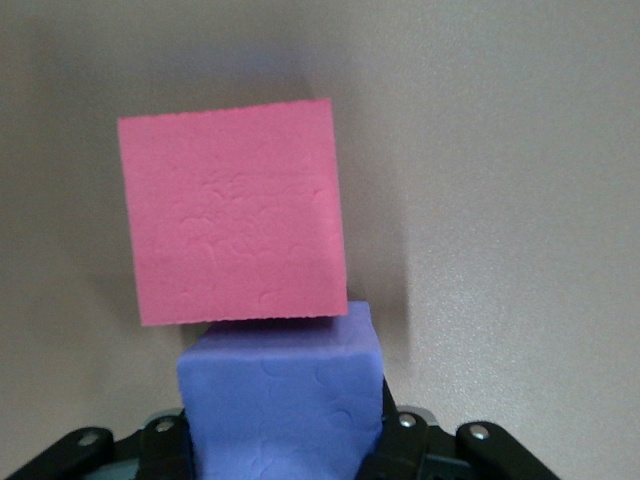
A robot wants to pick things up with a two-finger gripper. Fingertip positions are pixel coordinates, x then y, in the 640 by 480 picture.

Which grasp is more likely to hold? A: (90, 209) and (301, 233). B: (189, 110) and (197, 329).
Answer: B

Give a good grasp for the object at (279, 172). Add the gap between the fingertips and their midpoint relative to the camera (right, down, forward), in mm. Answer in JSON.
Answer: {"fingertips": [[256, 336], [259, 87]], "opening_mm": 88, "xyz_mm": [-23, -10, 136]}

